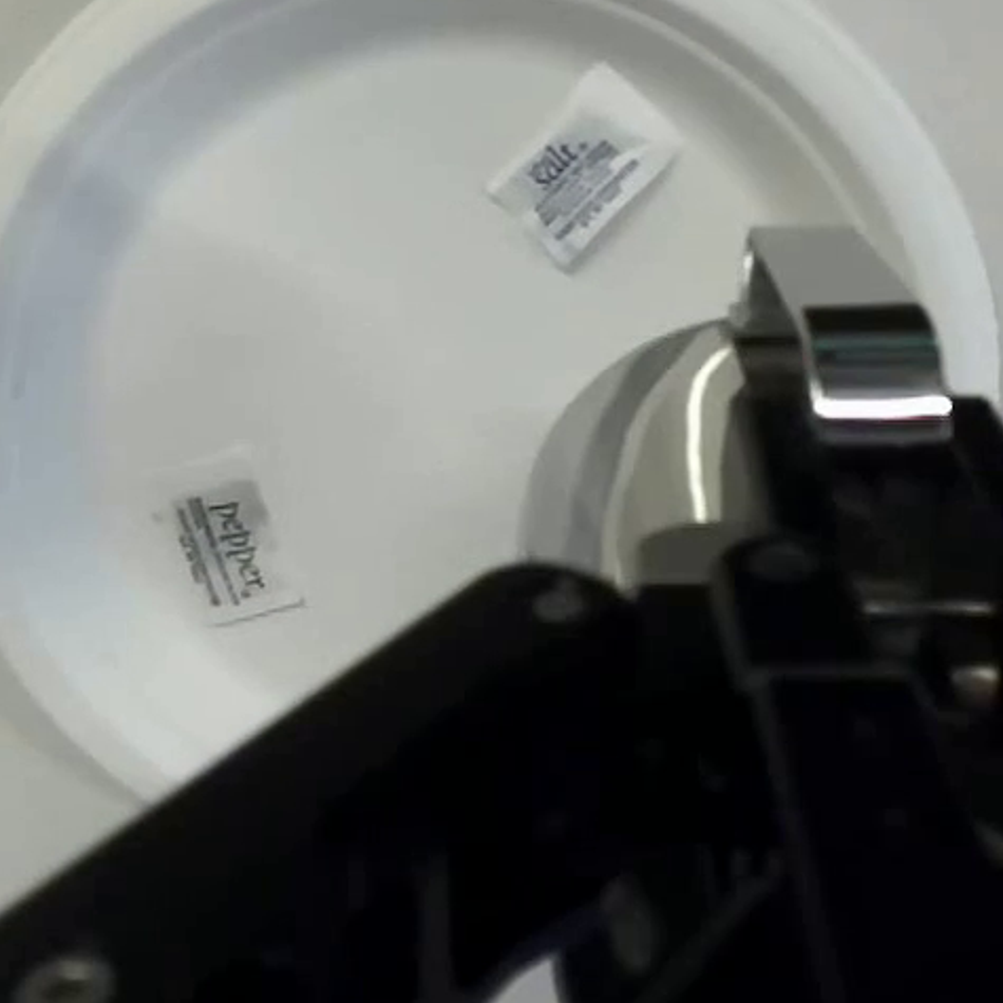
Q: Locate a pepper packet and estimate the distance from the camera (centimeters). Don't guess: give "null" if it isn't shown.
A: (229,541), 35.0 cm
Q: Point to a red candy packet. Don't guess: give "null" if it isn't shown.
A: null
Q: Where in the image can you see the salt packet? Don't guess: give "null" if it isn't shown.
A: (583,172)
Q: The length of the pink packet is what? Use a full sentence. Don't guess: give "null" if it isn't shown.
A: null
